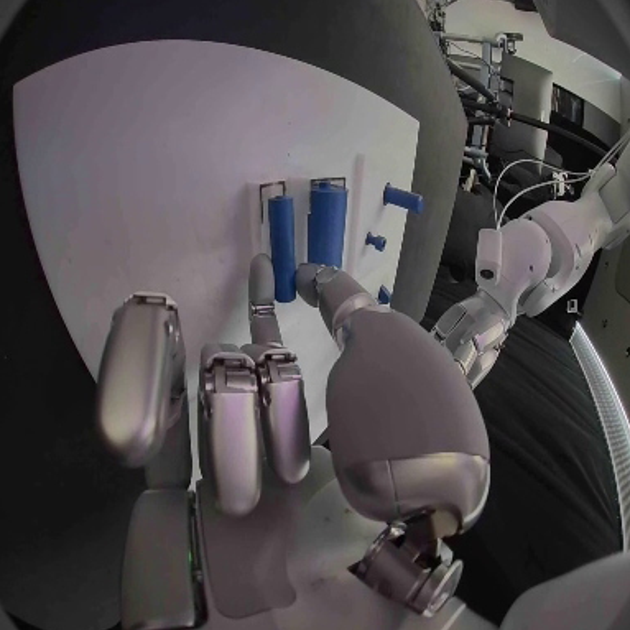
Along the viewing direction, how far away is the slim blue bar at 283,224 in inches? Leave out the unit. 4.7
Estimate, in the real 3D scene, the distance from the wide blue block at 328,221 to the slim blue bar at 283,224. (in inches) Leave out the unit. 1.4
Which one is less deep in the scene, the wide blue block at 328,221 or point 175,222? point 175,222
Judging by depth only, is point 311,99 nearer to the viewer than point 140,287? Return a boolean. False
